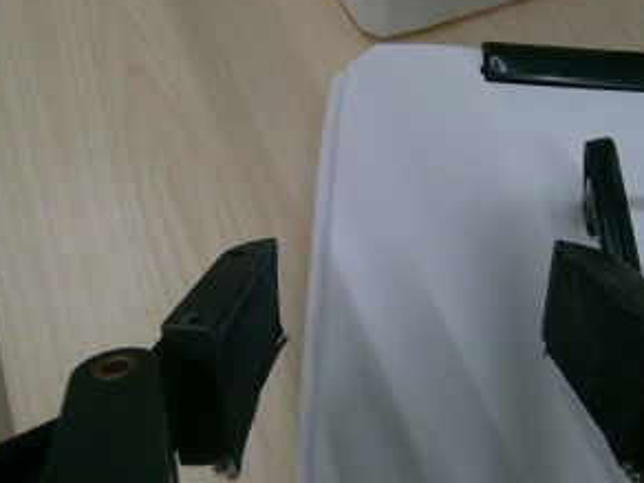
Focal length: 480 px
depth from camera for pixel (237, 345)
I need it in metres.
0.078 m

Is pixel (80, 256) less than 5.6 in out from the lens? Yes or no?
no

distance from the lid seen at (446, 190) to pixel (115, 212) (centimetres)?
12.1 cm

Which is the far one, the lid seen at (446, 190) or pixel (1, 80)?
pixel (1, 80)

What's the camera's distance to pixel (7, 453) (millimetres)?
65 mm

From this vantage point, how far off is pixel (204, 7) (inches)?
8.7 in

